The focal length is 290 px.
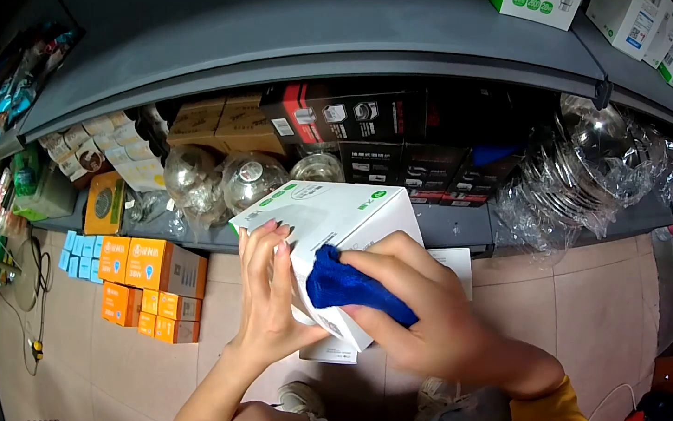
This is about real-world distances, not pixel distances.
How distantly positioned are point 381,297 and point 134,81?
1.026 ft

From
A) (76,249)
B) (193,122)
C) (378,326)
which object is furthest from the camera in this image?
(76,249)

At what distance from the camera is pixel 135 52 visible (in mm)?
236

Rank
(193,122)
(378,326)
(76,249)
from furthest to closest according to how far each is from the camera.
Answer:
(76,249), (193,122), (378,326)

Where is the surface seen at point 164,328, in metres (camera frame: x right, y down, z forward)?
(-0.416, 0.296, 0.569)

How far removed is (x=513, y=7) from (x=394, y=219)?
261 millimetres

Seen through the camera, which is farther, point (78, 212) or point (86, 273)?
point (78, 212)

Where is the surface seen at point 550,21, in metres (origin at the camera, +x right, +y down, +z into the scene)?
(0.246, -0.206, 0.200)

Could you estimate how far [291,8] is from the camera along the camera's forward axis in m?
0.226

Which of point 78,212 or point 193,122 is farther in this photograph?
point 78,212

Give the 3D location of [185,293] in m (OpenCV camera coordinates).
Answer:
(-0.374, 0.213, 0.624)

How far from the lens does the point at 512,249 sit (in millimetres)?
534

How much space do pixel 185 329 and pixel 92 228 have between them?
0.417 m

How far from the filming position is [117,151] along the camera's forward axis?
1.661 ft

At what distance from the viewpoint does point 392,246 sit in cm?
16.7

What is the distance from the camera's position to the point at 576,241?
46.5 cm

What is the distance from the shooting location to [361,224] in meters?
0.206

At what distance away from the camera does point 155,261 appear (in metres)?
0.542

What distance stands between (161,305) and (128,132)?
0.416 meters

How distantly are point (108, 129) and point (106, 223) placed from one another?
0.321m

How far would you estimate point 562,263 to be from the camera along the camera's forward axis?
647 mm

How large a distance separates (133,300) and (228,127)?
1.641ft
